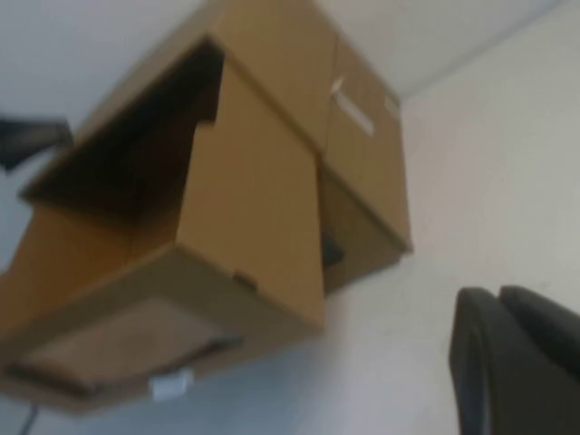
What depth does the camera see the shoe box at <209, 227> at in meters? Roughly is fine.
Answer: 0.31
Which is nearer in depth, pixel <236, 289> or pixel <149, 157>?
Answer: pixel <236, 289>
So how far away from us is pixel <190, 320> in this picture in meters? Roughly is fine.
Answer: 0.37
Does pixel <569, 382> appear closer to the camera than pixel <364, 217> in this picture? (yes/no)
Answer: Yes
